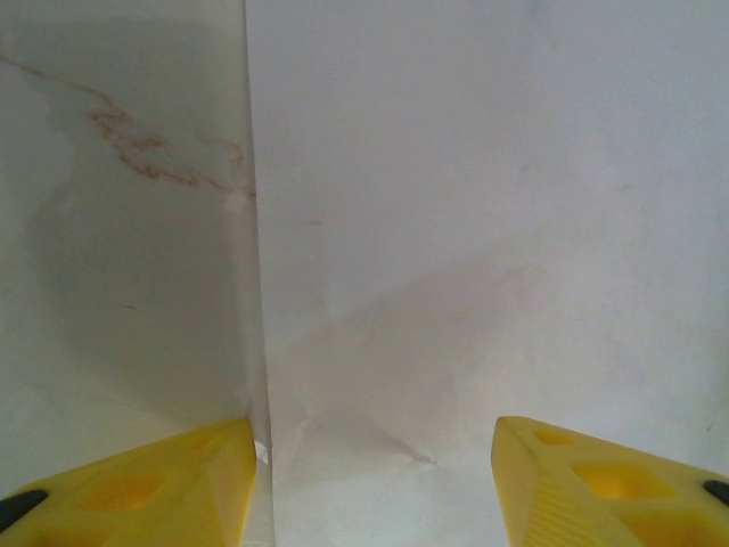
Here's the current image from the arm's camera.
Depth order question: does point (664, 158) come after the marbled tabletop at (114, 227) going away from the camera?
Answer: yes
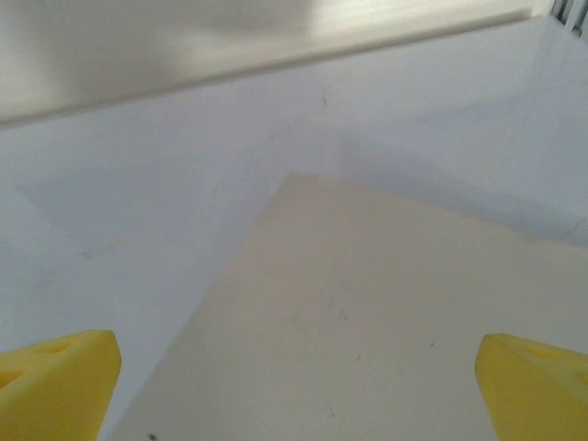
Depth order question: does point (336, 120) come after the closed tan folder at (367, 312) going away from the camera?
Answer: yes
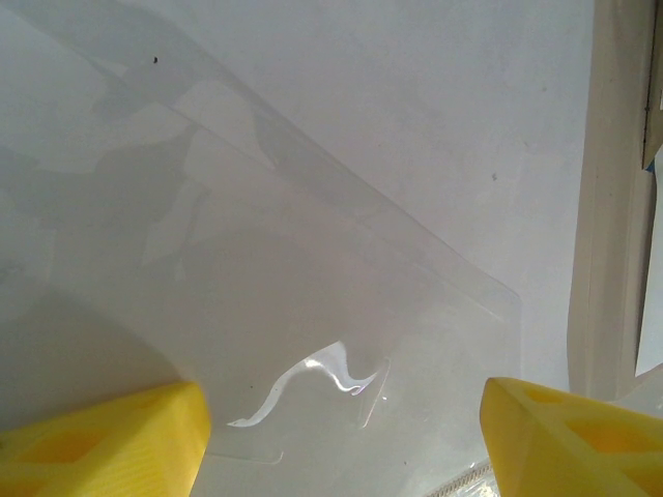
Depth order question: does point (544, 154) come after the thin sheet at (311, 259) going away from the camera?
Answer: yes
